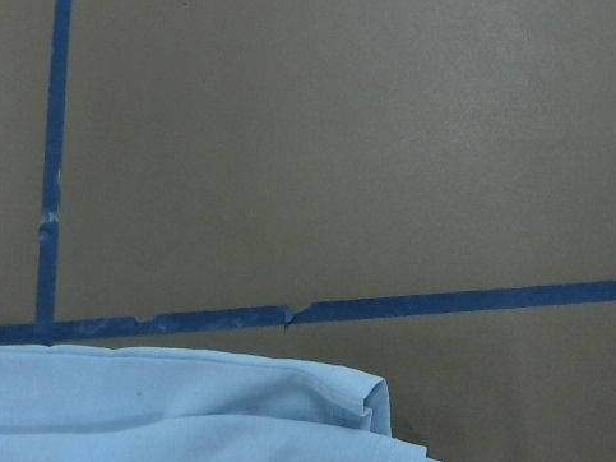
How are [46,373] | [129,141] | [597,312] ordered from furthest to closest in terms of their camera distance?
1. [129,141]
2. [46,373]
3. [597,312]

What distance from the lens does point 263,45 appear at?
338mm

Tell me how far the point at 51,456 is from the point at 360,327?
0.16m

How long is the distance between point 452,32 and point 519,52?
0.04 meters

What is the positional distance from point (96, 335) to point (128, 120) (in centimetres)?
11.8

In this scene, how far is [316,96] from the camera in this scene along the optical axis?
0.33m

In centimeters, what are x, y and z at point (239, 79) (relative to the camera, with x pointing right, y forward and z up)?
(-3.9, 33.4, 8.5)

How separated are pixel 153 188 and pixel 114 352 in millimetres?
88

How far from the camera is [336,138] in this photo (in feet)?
1.04

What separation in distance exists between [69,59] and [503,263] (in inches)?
10.65

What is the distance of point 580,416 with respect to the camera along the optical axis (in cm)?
26.8

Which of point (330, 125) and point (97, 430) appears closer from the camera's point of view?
point (97, 430)

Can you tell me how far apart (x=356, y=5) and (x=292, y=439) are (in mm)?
237

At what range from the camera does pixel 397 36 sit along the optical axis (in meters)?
0.33

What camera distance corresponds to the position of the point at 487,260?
0.29m

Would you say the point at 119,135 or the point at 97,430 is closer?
the point at 97,430

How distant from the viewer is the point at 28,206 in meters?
0.33

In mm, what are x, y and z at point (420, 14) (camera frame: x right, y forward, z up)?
(64, 331, 123)

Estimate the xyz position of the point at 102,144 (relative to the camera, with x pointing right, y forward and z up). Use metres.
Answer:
(-0.114, 0.334, 0.048)

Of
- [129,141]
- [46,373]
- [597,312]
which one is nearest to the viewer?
[597,312]

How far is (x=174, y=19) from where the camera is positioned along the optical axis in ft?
1.15

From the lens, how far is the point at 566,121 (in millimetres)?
304
